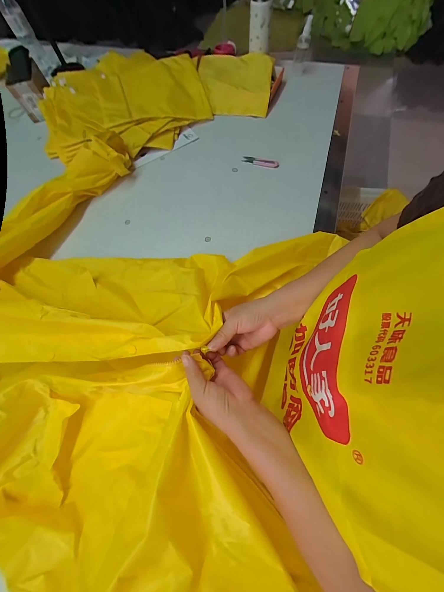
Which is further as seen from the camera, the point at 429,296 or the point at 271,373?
the point at 271,373

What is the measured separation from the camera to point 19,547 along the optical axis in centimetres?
28.6

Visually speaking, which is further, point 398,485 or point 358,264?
point 358,264

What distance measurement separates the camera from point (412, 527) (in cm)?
13.5

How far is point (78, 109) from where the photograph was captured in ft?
2.396

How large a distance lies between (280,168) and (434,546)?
70.6 cm

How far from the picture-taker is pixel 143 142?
2.182 ft

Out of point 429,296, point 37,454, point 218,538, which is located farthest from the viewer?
point 37,454

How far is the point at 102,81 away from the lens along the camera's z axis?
73.7cm

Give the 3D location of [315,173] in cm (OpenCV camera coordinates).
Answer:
(26.4, -34.8, 64.7)

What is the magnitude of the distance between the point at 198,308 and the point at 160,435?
0.600 ft

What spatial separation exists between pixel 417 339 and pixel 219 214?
20.17 inches

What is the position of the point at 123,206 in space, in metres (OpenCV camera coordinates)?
(-0.265, -0.241, 0.612)

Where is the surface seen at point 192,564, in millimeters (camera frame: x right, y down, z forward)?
(-31, 275, 233)

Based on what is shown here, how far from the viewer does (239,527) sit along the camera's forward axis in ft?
0.822

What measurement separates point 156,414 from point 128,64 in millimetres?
1057

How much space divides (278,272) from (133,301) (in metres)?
0.294

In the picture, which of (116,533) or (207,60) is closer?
(116,533)

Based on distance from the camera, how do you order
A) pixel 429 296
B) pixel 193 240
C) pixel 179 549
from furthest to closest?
pixel 193 240 → pixel 179 549 → pixel 429 296

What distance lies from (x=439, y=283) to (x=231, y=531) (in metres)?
0.319

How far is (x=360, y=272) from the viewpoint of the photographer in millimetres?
233

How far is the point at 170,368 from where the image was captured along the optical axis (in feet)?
0.996

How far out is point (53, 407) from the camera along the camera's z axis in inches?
14.90
